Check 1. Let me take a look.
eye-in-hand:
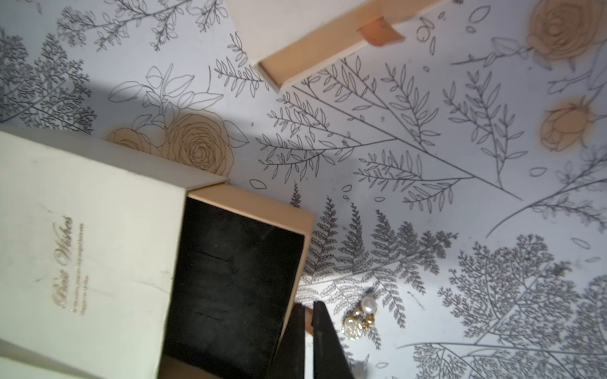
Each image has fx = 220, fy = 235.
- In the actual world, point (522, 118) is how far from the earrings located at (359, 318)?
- 119 mm.
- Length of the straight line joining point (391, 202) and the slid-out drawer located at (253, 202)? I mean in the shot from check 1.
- 67 mm.
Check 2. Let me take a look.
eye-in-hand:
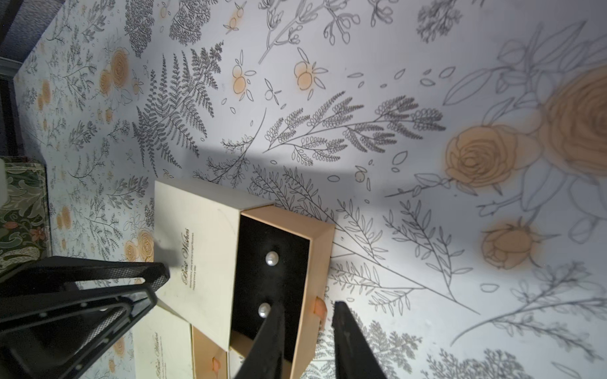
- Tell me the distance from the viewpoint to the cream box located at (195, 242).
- 149 mm.
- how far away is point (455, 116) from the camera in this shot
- 100 mm.
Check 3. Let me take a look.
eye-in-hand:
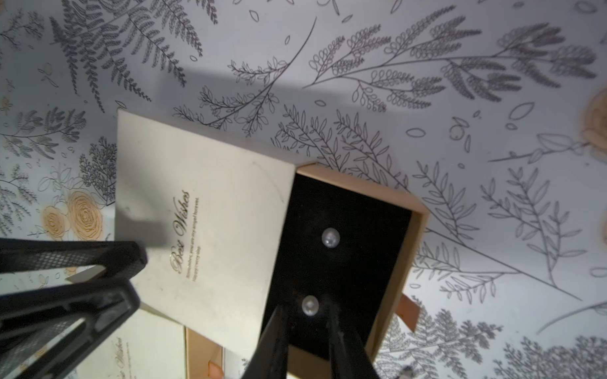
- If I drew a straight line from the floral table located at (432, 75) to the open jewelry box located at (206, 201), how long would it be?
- 112 mm.
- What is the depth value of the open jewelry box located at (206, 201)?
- 100 mm.
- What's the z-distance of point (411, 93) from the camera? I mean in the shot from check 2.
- 108 mm.
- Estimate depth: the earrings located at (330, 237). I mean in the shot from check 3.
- 92 mm.
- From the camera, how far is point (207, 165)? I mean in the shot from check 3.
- 96 mm.
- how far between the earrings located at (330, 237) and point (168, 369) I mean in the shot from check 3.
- 121 mm.
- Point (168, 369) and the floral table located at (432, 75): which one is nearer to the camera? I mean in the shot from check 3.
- The floral table located at (432, 75).
